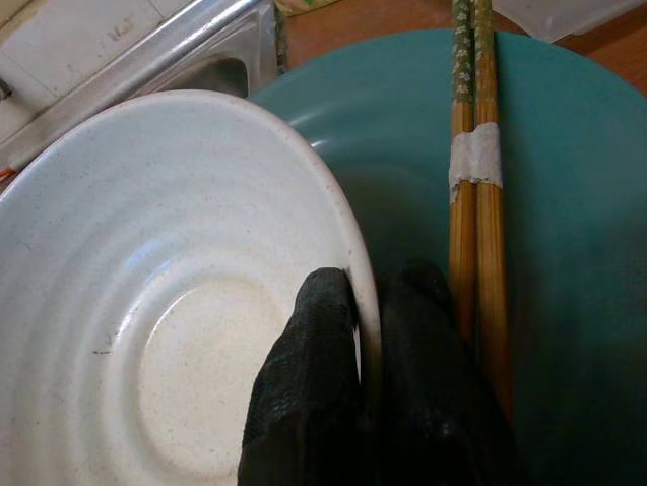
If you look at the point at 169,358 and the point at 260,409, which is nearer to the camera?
the point at 260,409

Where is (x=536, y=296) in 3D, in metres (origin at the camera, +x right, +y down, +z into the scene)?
(0.054, 0.014, 0.103)

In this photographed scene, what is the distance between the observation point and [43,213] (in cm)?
14.7

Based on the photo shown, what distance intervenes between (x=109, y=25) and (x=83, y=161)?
0.420 metres

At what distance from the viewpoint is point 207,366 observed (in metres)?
0.141

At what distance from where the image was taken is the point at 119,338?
0.159 meters

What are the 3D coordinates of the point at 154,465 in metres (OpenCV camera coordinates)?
(-0.056, 0.074, 0.136)

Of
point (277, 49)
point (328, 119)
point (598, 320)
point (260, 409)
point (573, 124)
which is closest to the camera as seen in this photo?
point (260, 409)

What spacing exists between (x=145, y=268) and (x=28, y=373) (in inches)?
2.15

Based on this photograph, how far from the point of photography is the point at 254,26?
389mm

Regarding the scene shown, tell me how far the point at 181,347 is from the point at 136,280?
34 millimetres

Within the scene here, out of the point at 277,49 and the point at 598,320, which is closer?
the point at 598,320

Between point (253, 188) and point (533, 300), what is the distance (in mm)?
87

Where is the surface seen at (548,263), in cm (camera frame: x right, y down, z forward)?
(5.8, 0.5, 10.5)

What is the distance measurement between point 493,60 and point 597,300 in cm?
8.4

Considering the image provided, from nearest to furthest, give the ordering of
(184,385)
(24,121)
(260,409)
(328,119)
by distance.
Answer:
1. (260,409)
2. (184,385)
3. (328,119)
4. (24,121)

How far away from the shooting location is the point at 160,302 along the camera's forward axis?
15.9 centimetres

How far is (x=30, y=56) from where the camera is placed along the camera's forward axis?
482mm

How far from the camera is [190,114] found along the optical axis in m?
0.123

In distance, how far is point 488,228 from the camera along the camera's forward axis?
103mm

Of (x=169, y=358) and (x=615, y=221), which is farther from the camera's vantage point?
(x=169, y=358)

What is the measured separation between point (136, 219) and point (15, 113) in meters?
0.533

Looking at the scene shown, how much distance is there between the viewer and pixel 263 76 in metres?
0.323
